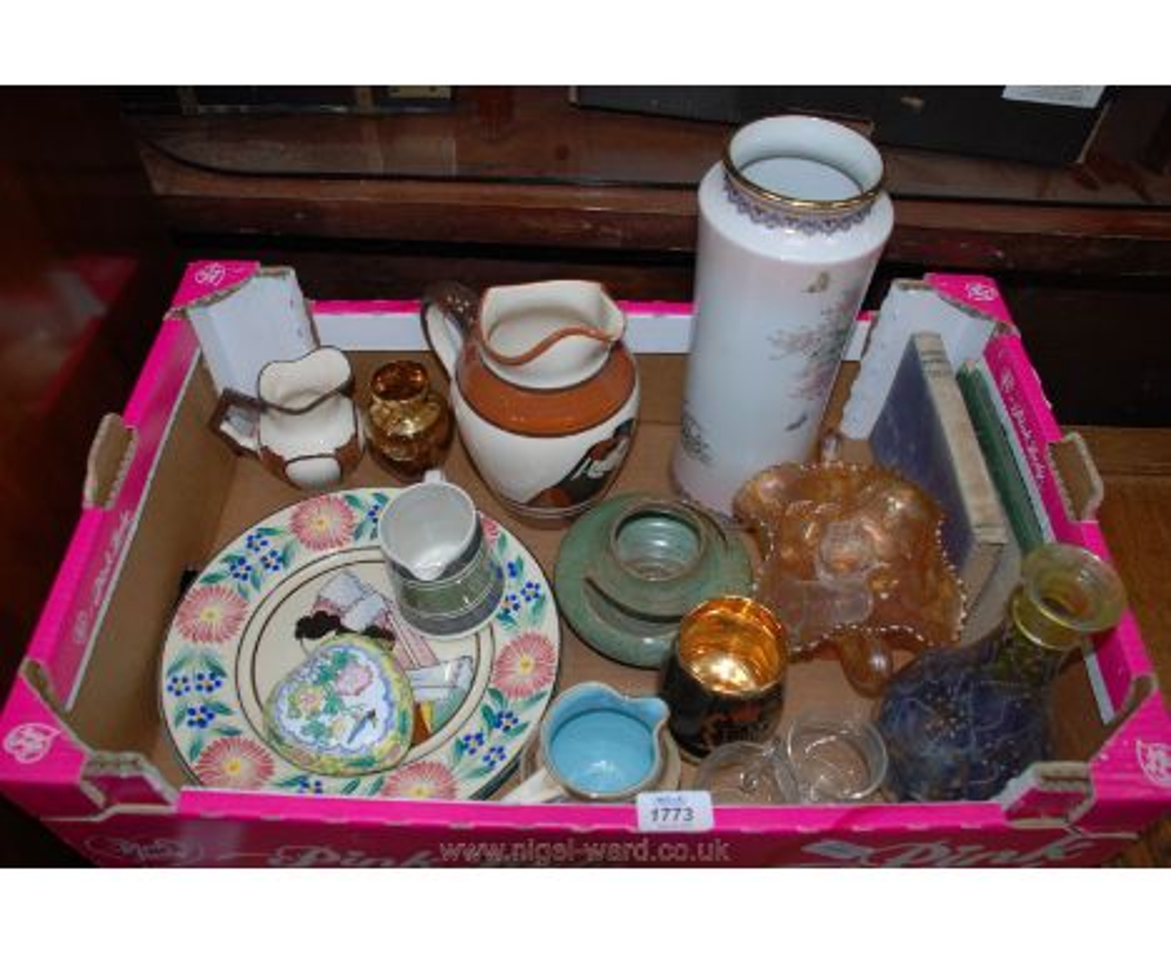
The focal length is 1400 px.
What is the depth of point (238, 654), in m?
0.93
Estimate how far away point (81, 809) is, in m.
0.80
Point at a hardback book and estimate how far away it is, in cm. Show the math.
Pixel: (942, 459)
Opposite edges: (907, 344), (987, 584)
Size in the image = √((987 - 907)² + (584 - 344)²) = 253 px
Physical size ≈ 16.8 cm
Distance from the camera = focal length · physical size / size in the image = 1400 · 16.8 / 253 = 93.0 cm
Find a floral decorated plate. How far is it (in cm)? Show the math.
Pixel: (351, 594)
Opposite edges: (171, 639), (556, 674)
Size in the image = √((556 - 171)² + (674 - 639)²) = 387 px
Physical size ≈ 25.8 cm
Distance from the camera = focal length · physical size / size in the image = 1400 · 25.8 / 387 = 93.3 cm
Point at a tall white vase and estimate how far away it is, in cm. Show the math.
Pixel: (774, 296)
Opposite edges: (719, 506), (819, 121)
Size in the image = √((819 - 719)² + (506 - 121)²) = 398 px
Physical size ≈ 25.2 cm
Distance from the camera = focal length · physical size / size in the image = 1400 · 25.2 / 398 = 88.6 cm
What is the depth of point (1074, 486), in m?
0.89
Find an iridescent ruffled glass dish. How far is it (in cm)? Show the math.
Pixel: (851, 564)
Opposite edges: (766, 469), (927, 646)
Size in the image = √((927 - 766)² + (646 - 469)²) = 239 px
Physical size ≈ 15.7 cm
Distance from the camera = focal length · physical size / size in the image = 1400 · 15.7 / 239 = 92.0 cm
